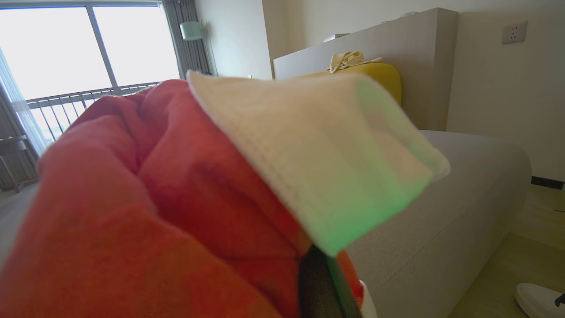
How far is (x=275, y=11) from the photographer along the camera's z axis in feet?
7.34

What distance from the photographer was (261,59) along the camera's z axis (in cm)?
239.4

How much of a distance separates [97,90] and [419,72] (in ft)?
12.78

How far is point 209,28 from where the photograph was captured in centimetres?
324.1

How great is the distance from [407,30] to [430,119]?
49.7 centimetres

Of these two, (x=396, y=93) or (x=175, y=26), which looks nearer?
(x=396, y=93)

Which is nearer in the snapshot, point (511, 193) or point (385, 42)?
point (511, 193)

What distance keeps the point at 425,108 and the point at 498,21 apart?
51.6 cm

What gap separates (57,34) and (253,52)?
271.0 centimetres

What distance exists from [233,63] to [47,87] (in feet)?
8.22

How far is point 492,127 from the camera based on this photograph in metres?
1.15

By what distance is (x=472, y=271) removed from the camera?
14.44 inches

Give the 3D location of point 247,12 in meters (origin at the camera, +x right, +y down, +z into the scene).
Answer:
(-0.378, -1.616, 2.389)

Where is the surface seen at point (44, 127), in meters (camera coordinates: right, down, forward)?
(-3.148, -0.419, 2.764)

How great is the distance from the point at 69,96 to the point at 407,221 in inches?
161.76

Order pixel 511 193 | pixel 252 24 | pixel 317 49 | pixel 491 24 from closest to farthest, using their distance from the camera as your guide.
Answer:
pixel 511 193 < pixel 491 24 < pixel 317 49 < pixel 252 24

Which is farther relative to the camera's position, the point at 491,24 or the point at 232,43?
the point at 232,43

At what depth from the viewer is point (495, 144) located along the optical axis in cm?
61.5

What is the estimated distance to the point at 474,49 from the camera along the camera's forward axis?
1.13 meters

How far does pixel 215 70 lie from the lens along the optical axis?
135.92 inches

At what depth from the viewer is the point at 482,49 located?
43.12 inches

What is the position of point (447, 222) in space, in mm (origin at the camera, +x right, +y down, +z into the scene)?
(287, 110, 374)

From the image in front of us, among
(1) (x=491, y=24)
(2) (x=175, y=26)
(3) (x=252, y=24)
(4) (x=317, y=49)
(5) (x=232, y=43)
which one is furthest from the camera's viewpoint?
(2) (x=175, y=26)
